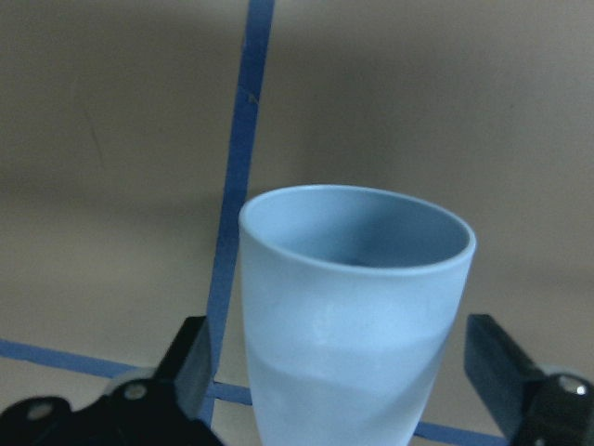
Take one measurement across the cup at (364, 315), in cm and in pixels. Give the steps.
True span ≈ 6.9 cm
Opposite edges: (244, 315), (455, 315)
Span in the image = 455 − 244 = 211 px
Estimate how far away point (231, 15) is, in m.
0.172
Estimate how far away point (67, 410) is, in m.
0.096
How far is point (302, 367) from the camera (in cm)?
13.3
